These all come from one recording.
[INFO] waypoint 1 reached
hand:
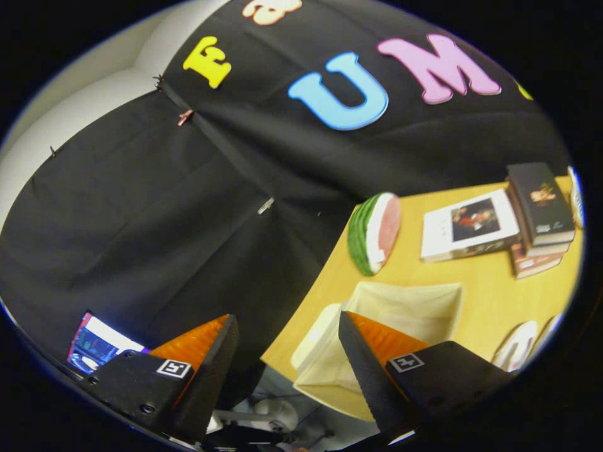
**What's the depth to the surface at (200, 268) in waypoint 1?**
88.0 centimeters

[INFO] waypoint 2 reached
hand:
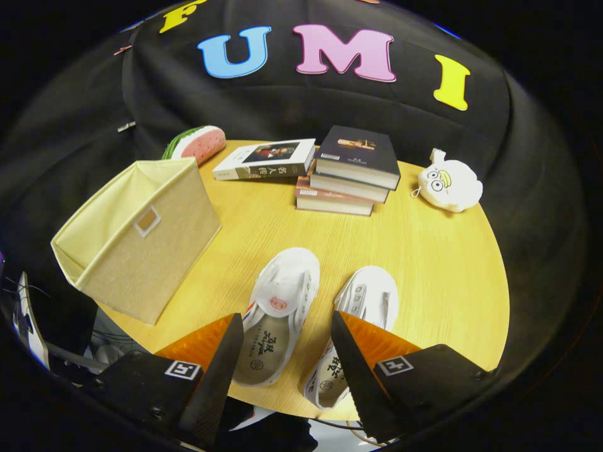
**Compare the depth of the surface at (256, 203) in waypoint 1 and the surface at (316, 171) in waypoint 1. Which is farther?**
the surface at (256, 203) in waypoint 1

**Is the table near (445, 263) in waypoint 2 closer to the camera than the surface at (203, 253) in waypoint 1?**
yes

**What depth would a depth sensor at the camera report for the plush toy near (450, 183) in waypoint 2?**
40.5 centimeters

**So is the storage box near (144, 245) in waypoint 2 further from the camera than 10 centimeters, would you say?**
yes

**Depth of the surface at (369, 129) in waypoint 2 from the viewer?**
68.0 centimeters

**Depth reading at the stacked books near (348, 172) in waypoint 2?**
38.3 centimeters

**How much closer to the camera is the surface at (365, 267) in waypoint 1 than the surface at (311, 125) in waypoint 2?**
15.5 centimeters

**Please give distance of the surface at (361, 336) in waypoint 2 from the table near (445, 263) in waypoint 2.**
34.2 centimeters

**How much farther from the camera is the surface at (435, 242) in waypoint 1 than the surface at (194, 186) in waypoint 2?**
15.3 centimeters

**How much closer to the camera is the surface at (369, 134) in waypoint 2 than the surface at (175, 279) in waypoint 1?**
28.0 centimeters

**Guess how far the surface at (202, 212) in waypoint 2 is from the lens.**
33.8 centimeters

